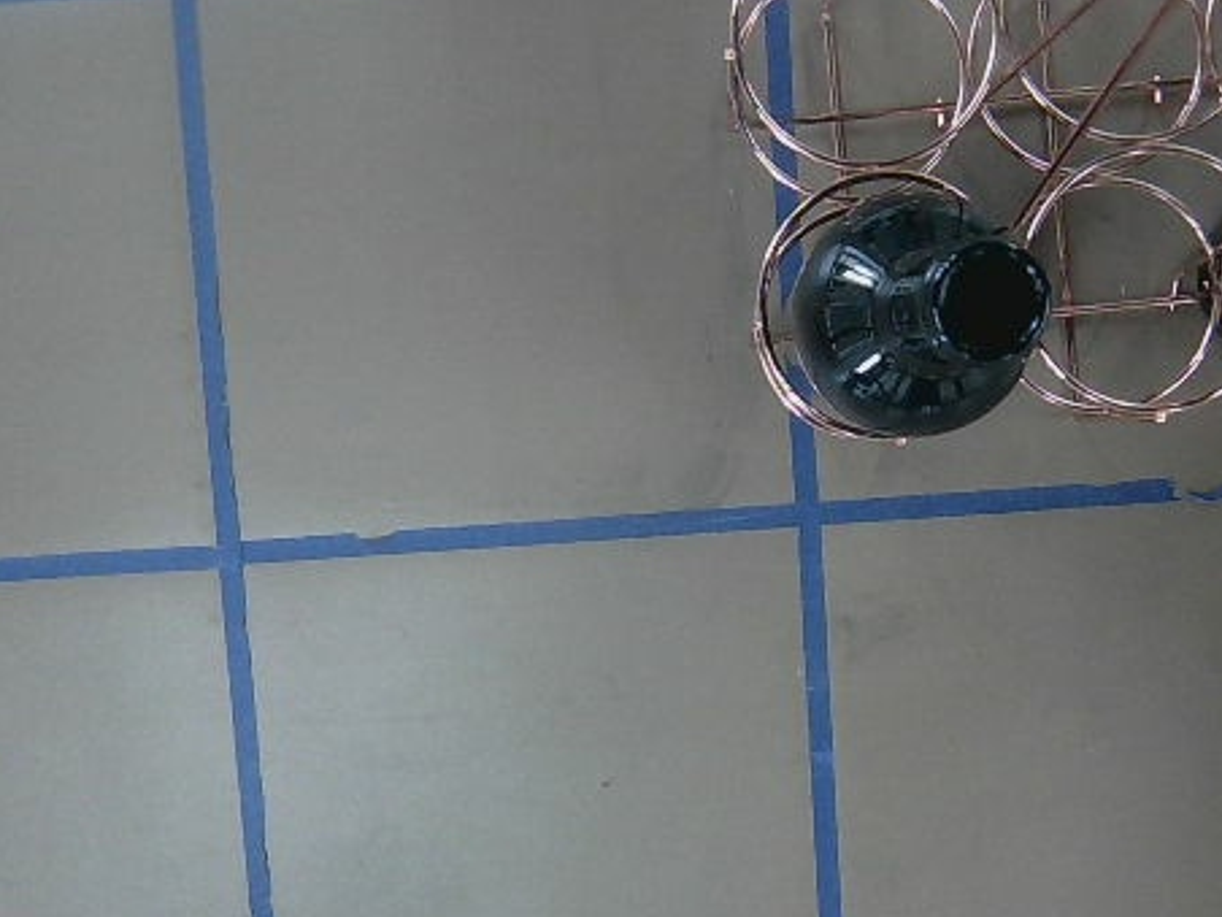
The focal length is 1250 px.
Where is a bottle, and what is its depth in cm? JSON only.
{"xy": [917, 312], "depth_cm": 28.0}
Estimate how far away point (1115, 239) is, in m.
0.509
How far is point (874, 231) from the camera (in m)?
0.353
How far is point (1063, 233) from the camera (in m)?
0.509
